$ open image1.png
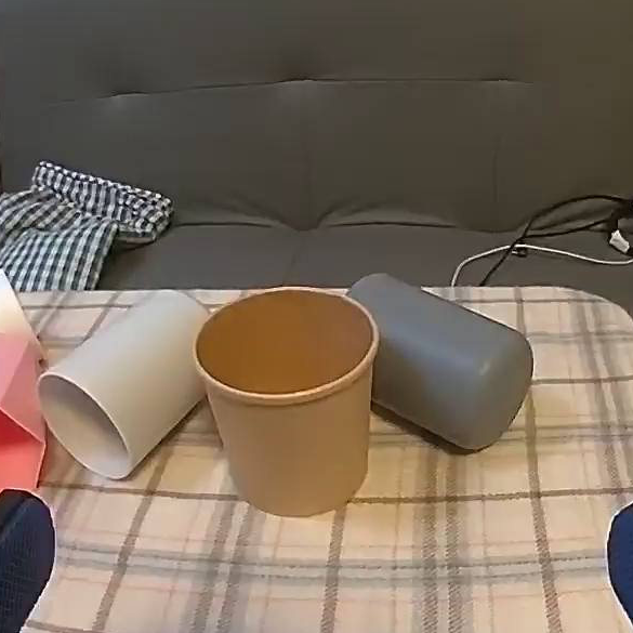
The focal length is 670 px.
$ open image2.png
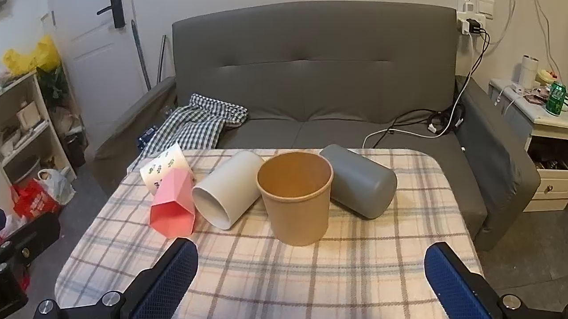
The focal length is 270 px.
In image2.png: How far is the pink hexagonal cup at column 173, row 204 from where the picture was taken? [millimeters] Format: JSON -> {"result_mm": 337}
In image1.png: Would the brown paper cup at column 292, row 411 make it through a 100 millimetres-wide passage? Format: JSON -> {"result": true}
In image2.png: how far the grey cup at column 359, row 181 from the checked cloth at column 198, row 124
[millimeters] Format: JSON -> {"result_mm": 774}
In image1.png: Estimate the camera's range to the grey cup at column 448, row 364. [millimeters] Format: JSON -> {"result_mm": 333}
